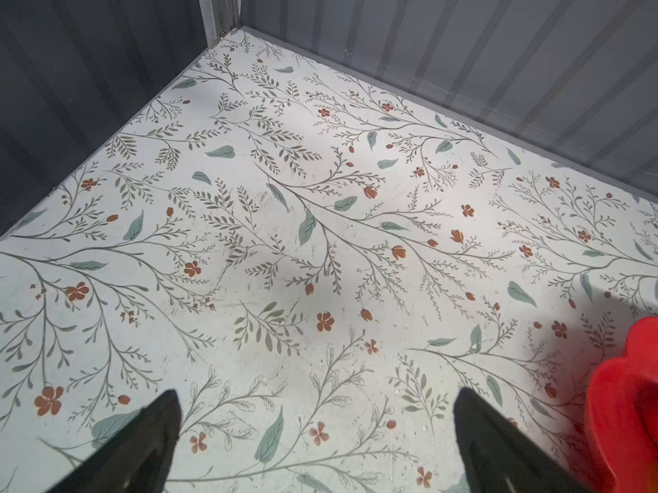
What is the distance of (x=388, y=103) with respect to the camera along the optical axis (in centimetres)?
39.6

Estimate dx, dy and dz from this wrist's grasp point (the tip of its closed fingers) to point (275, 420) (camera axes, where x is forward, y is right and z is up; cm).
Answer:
(11.5, -3.6, -7.3)

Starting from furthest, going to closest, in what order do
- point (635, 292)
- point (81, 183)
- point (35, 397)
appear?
point (635, 292) → point (81, 183) → point (35, 397)

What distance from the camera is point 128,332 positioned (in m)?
0.216

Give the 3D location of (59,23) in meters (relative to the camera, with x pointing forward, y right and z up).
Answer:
(0.255, -0.261, 0.202)

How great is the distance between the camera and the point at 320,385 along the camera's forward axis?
22.5 cm

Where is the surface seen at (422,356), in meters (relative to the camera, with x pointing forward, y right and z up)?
(0.250, 0.082, -0.091)

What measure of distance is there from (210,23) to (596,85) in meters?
0.549

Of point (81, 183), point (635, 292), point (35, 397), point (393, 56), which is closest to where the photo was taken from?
point (35, 397)

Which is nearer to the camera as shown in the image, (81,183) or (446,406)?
(446,406)

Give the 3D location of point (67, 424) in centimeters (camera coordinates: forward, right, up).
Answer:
(18.5, -18.3, -11.7)

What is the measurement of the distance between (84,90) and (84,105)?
0.016 metres

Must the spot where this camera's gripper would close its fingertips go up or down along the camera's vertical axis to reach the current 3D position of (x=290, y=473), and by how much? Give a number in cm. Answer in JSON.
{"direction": "down", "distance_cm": 10.1}

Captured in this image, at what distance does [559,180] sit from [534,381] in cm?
26.2

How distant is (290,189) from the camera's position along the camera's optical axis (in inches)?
11.93

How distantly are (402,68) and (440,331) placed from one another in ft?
1.204

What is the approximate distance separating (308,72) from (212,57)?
13.3cm

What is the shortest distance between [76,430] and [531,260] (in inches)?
17.04

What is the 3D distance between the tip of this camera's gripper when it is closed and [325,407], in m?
0.142

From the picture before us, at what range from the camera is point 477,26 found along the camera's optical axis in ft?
1.178

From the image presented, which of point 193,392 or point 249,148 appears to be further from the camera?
point 249,148

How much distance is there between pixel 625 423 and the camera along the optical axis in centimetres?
25.1

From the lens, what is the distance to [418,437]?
22.2 cm

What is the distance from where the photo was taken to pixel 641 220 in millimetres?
376

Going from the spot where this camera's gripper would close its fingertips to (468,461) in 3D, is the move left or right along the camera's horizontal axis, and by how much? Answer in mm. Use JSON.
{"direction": "right", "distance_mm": 48}

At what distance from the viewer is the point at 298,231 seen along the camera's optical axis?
282 mm

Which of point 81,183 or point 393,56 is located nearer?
point 81,183
